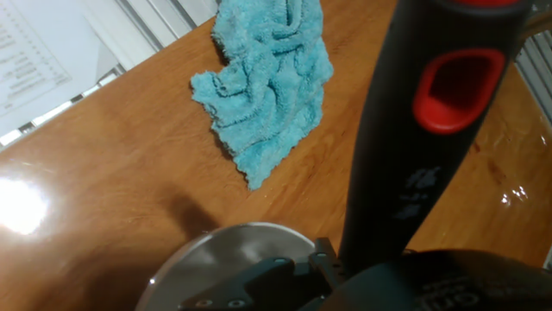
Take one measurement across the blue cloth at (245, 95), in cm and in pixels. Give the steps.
True span ≈ 14.9 cm
Edges: (192, 95), (323, 95)
Span in pixels = 323 - 192 = 131 px
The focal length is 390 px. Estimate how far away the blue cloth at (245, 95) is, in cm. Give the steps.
Distance from the camera = focal length · true span / span in pixels = 390 · 14.9 / 131 = 44.4 cm
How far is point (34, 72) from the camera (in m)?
0.324
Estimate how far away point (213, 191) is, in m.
0.383
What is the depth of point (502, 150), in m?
0.638
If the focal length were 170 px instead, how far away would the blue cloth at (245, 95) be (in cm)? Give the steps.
Distance from the camera = focal length · true span / span in pixels = 170 · 14.9 / 131 = 19.3 cm
